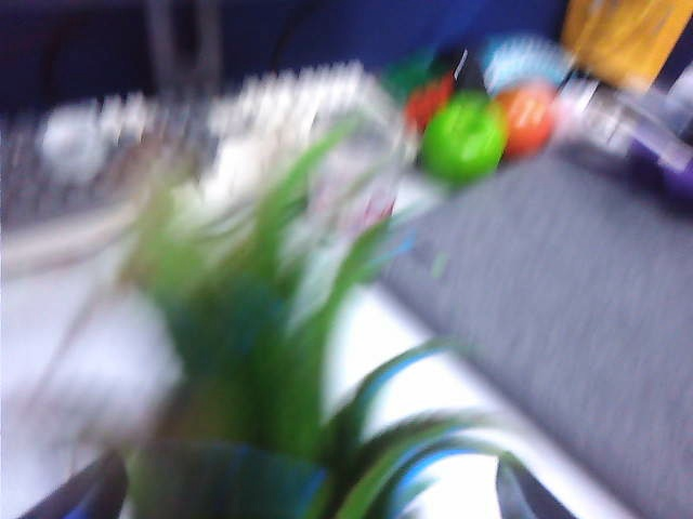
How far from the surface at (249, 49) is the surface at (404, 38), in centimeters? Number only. 20.5
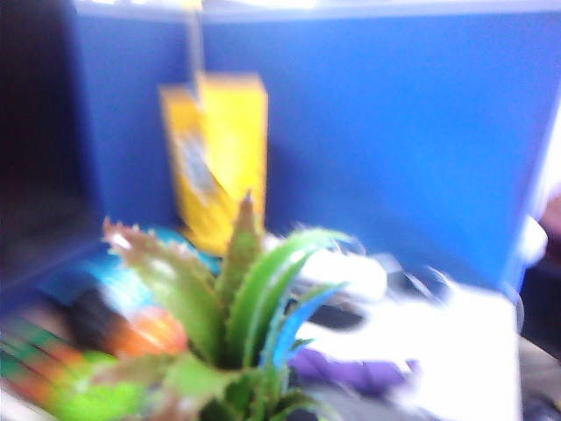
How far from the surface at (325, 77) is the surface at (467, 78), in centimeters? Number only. 18.9
